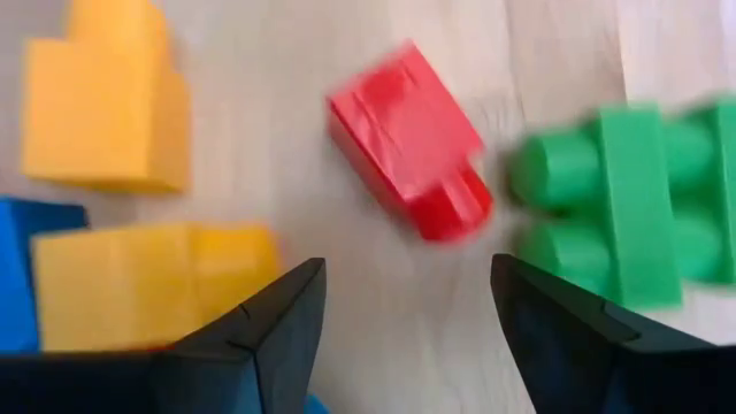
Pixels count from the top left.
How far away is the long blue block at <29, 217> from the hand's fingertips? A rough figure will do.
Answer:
0.10 m
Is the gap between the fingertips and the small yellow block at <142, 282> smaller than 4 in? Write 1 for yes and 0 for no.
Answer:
1
